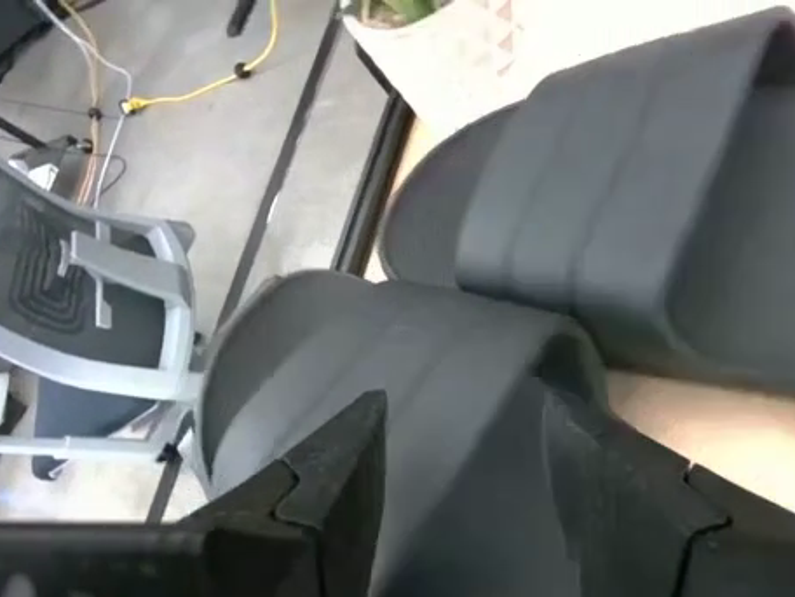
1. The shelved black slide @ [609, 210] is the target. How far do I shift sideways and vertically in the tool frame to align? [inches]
1.3 in to the right, then 1.4 in up
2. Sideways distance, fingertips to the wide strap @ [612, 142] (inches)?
1.4 in to the right
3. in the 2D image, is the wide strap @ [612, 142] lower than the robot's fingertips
no
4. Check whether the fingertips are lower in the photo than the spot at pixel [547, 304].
yes
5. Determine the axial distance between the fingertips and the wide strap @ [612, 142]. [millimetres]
41 mm
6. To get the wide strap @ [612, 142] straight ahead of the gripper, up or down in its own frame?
up
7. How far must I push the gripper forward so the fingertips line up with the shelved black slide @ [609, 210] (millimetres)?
30 mm
